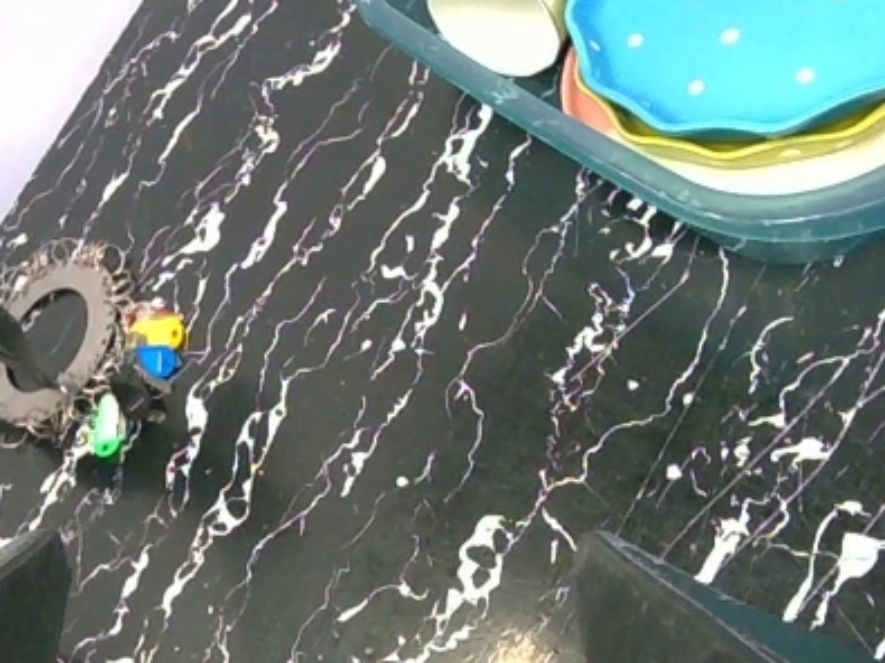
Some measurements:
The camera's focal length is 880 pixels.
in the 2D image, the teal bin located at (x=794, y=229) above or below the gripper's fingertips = above
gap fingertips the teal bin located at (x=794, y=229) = 11 in
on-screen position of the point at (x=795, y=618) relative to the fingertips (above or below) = below
